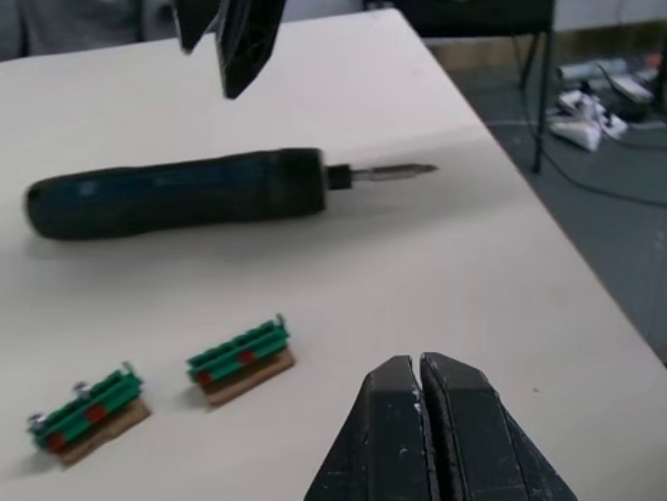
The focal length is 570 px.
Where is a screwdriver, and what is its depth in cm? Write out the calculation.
Pixel: (268, 185)
Opposite edges: (25, 212), (435, 167)
Apparent span = sqrt((435 - 25)^2 + (212 - 167)^2) = 412 px
True span ≈ 24.8 cm
Depth = focal length * true span / apparent span = 570 * 24.8 / 412 = 34.3 cm
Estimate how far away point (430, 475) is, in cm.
6.6
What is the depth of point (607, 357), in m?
0.263
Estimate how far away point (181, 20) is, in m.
0.269
